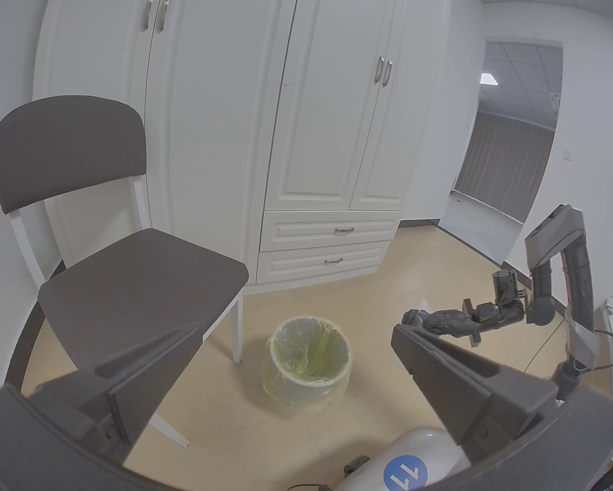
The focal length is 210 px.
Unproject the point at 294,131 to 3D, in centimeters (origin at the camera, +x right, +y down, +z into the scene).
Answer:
(-3.8, -38.5, 64.7)

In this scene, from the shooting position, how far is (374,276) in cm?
132.9

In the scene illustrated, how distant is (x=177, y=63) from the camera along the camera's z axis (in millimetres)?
383

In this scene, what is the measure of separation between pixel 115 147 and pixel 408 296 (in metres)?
1.477

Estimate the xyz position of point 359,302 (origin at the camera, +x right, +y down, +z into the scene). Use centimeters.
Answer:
(28.5, 30.3, 110.1)

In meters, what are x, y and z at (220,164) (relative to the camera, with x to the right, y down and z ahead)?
(-0.274, -0.255, 0.604)

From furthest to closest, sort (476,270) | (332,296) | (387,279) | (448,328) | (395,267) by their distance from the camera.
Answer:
1. (476,270)
2. (395,267)
3. (387,279)
4. (332,296)
5. (448,328)

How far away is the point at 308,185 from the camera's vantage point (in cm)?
79.0

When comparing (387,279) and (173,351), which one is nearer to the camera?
(173,351)

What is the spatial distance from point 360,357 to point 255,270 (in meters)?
0.575

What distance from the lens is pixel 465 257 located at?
186.7cm

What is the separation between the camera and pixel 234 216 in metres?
0.726

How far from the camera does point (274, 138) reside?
0.633 m

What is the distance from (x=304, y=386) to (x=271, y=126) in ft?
2.448

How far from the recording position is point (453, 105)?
1.555 m

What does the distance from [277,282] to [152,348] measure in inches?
37.81

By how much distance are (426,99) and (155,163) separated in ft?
3.802

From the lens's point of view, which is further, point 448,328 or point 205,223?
point 205,223

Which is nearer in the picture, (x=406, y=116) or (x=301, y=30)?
(x=301, y=30)

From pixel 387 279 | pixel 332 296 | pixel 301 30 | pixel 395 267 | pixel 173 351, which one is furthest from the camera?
pixel 395 267

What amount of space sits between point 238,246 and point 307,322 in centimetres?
39.2

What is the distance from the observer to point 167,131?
478 millimetres

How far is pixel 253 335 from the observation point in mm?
810
